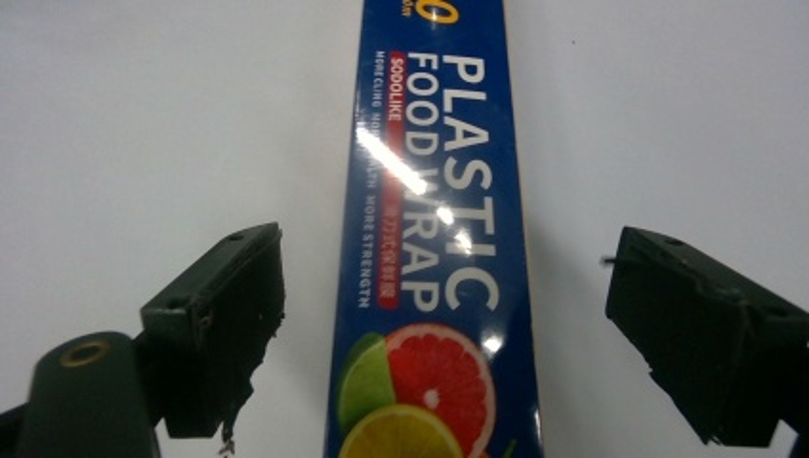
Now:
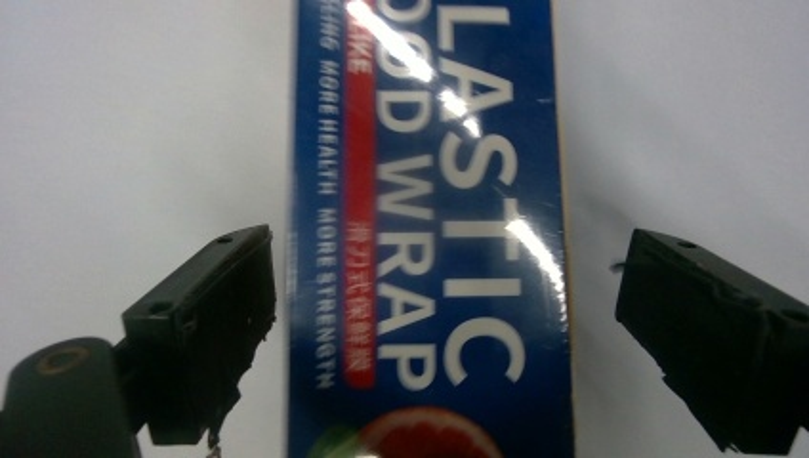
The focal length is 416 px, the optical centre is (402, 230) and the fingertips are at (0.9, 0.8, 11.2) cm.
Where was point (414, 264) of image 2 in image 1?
[426, 231]
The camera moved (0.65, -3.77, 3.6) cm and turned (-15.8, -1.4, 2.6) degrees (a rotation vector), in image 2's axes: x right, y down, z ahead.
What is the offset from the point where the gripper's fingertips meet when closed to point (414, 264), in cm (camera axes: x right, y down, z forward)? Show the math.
In image 1: (426, 231)
Lens distortion: small
Corrected for the turn = (426, 231) rotated by (15.8, 1.4, -2.6) degrees = (435, 112)
Shift in y = 112 − 264 = -152 px
Pixels from centre = 112 − 230 = -118 px
Depth = (focal length × move down − pixels from centre × move ahead) / shift = (416 × (-3.77) − (-118) × 3.6) / (-152) = (-1568.32 − (-424.8)) / (-152) = -1143.52 / (-152) = 7.5 cm
Right of the camera = (x − centre x) × depth / focal length = (414 − 402) × 7.5 / 416 = 0.2 cm
Down from the camera = (y − centre y) × depth / focal length = (264 − 230) × 7.5 / 416 = 0.6 cm
Offset = (right, down, depth) − fingertips = (0.2, 0.6, 7.5) − (0.9, 0.8, 11.2) = (-0.7, -0.2, -3.7) cm
Between the fingers? maybe
